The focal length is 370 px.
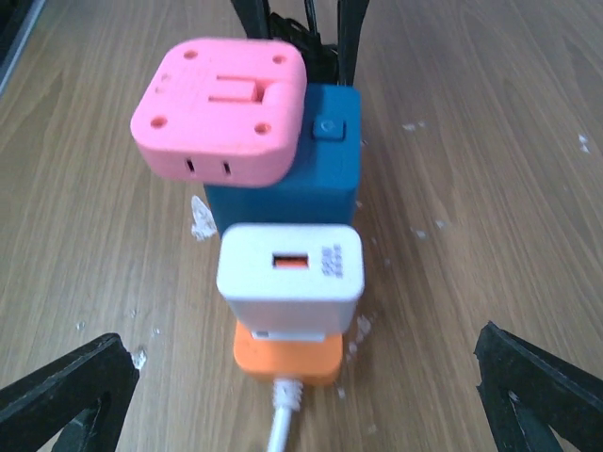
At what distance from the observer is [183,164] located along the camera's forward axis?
0.118 meters

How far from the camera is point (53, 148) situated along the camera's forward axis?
0.876ft

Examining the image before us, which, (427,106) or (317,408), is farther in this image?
(427,106)

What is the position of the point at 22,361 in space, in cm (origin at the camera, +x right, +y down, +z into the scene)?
(-14.7, 7.0, 19.1)

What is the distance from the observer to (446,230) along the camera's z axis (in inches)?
8.97

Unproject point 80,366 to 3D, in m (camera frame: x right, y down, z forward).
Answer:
(-0.044, 0.028, 0.072)

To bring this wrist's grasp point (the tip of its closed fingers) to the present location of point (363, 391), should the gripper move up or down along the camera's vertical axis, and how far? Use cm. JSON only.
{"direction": "down", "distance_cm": 4.8}

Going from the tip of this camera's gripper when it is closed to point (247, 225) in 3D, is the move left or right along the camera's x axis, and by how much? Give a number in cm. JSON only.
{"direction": "left", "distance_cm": 2.1}

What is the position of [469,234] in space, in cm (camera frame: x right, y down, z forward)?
(10.3, 0.5, 22.6)

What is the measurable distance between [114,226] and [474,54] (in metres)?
0.318

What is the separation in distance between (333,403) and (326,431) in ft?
0.042

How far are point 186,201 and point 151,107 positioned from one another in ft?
0.410

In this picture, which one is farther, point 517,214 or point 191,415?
point 517,214

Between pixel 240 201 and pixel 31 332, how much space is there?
156 millimetres

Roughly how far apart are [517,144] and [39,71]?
39.1 centimetres

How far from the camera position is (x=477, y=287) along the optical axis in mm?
208

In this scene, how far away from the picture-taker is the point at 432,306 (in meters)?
0.203

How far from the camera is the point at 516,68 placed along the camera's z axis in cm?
30.6

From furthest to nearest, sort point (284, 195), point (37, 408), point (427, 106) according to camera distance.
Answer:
point (427, 106) > point (284, 195) > point (37, 408)

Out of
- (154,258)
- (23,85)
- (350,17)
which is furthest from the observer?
(23,85)

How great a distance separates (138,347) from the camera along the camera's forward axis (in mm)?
194

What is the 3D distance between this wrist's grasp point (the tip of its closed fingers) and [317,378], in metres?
0.078

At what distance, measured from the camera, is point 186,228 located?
0.758 feet

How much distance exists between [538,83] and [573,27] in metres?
0.094

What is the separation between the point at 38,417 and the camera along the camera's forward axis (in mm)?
62

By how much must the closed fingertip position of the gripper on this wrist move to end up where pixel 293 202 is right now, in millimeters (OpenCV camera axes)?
(-4, -42, 37)
